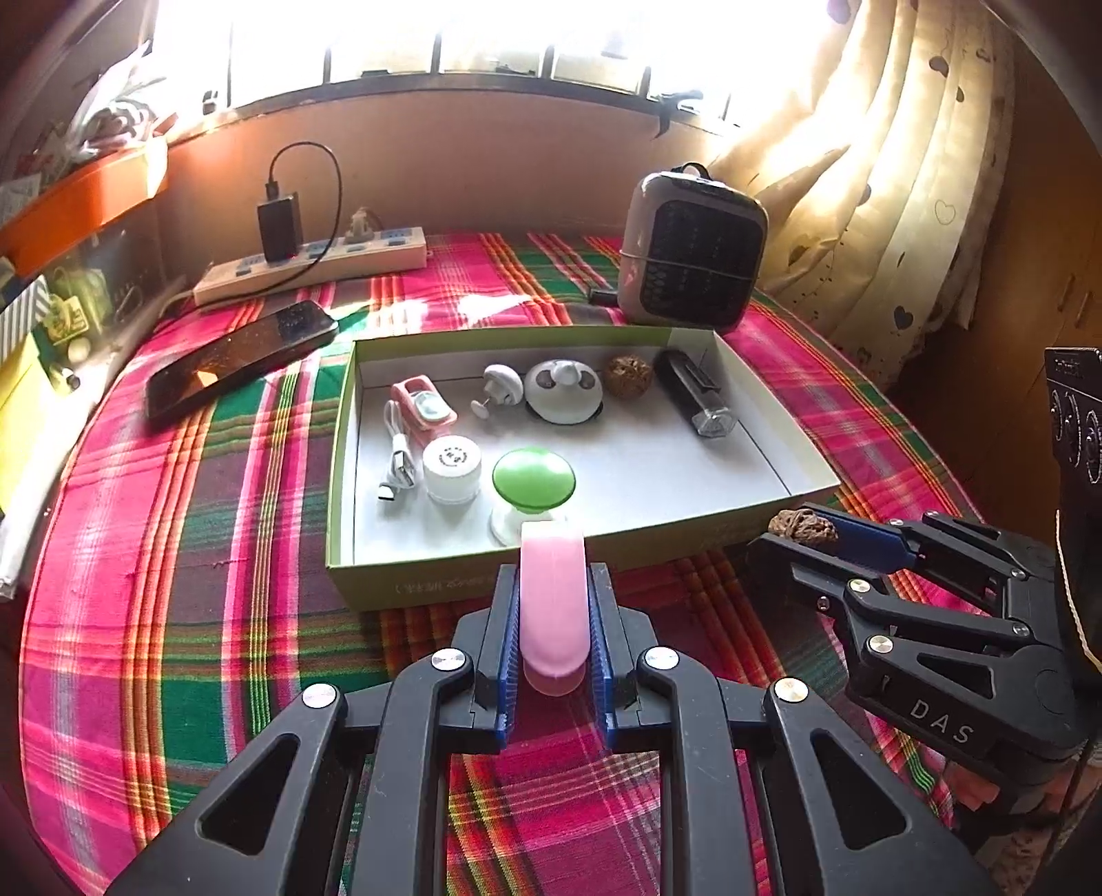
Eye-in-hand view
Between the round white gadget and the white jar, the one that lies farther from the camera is the round white gadget.
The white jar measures 2.6 centimetres across.
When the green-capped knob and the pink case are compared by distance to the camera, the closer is the green-capped knob.
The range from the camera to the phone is 23.2 centimetres.
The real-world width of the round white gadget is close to 4.5 centimetres.
